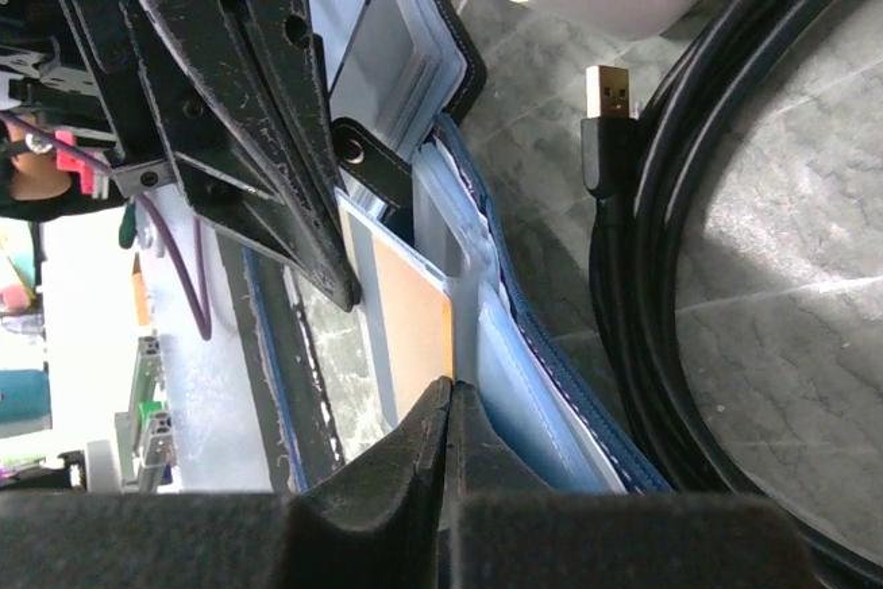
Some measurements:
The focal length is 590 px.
Is the gold-orange credit card at column 415, row 318 more than 0.03 m off-axis relative to the gripper?

No.

To line up with the gripper, should the USB plug at column 606, row 88 travel right or left across the picture?

Left.

can you tell me if the gold-orange credit card at column 415, row 318 is down or up from the USB plug at column 606, row 88 in the picture?

Down.

Along the gripper's pointing axis, does a displacement of 0.03 m bring the fingertips beyond the plane level with the USB plug at column 606, row 88?

No.

